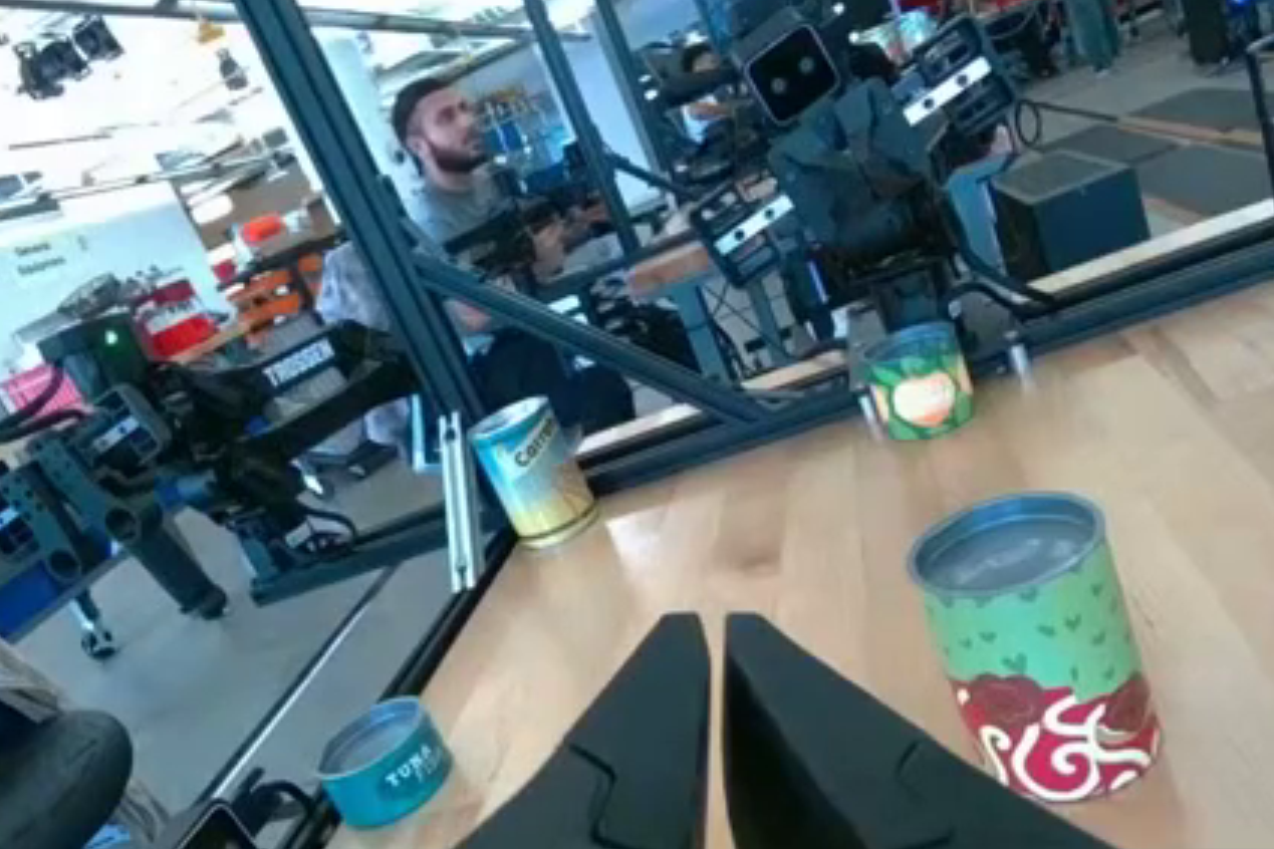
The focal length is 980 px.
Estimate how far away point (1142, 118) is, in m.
3.730
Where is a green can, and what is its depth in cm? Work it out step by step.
Pixel: (1013, 570)
Edges: (991, 500), (1090, 797)
Apparent size = sqrt((1090 - 991)^2 + (797 - 500)^2) = 313 px
Real size: about 10.4 cm
Depth = focal length * real size / apparent size = 980 * 10.4 / 313 = 32.6 cm
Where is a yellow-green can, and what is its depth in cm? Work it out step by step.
Pixel: (525, 450)
Edges: (503, 408), (568, 537)
Apparent size = sqrt((568 - 503)^2 + (537 - 408)^2) = 144 px
Real size: about 11.1 cm
Depth = focal length * real size / apparent size = 980 * 11.1 / 144 = 75.5 cm
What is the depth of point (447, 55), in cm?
404.2
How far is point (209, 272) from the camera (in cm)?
436.9
